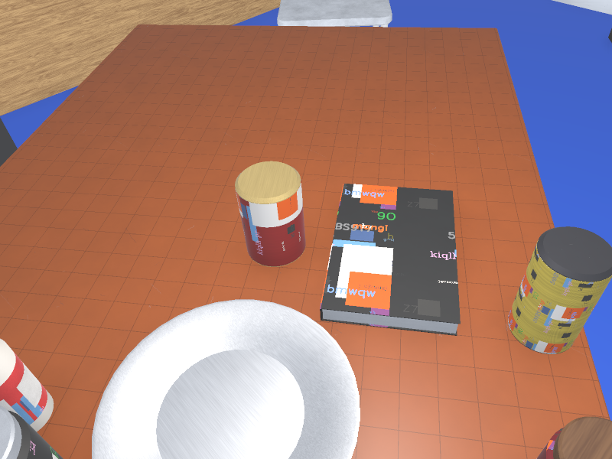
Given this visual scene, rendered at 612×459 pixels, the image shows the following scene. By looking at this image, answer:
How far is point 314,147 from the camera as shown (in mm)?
779

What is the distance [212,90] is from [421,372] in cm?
66.1

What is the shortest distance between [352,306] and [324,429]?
13.2 cm

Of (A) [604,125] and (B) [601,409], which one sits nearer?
(B) [601,409]

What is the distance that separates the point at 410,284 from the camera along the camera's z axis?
544 mm

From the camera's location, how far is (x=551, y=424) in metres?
0.449

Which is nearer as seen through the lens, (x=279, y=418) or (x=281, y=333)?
(x=279, y=418)

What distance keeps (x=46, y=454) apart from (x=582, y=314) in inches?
18.65

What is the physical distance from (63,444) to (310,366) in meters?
0.240

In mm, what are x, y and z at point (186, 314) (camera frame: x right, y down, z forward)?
(-129, 91, 531)

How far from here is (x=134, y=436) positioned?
45.0 centimetres

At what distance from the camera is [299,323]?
0.518m

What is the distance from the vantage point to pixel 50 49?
2.396 metres

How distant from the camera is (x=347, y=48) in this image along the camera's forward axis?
1.026m

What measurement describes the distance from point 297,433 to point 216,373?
104 millimetres

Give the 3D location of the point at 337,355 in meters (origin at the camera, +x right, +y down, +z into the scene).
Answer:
(0.031, 0.124, 0.487)

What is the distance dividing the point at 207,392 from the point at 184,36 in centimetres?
88.5

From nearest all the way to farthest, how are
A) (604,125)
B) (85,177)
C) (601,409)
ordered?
(601,409), (85,177), (604,125)

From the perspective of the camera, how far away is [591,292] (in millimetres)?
426

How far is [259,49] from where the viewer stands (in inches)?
41.15

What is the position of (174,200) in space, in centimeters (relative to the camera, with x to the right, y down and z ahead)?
(-18.8, -4.2, 70.4)

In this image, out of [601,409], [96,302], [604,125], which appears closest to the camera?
[601,409]
